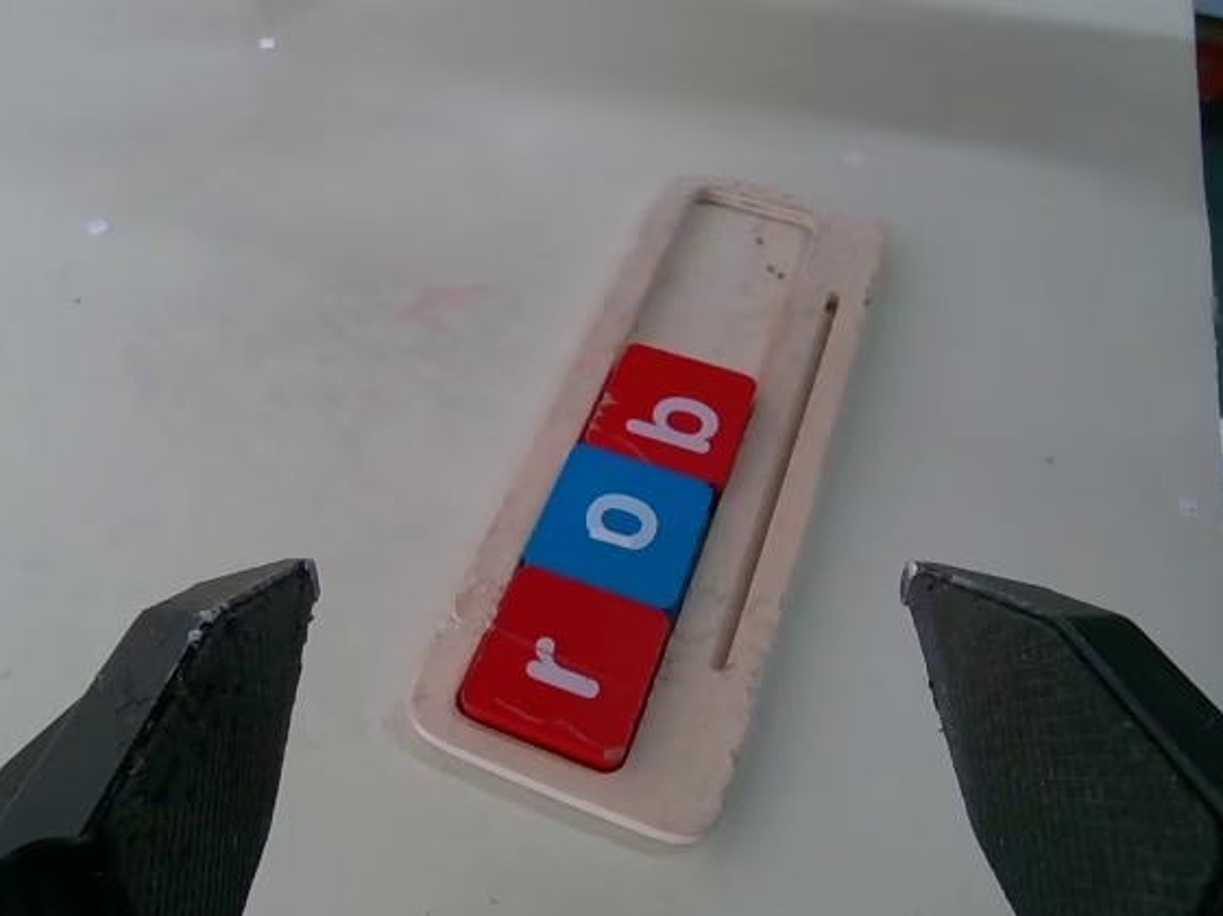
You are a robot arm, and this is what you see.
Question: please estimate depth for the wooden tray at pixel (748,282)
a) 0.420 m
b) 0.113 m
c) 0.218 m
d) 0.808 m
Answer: c

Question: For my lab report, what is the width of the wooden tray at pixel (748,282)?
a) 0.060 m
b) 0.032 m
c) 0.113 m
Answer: a

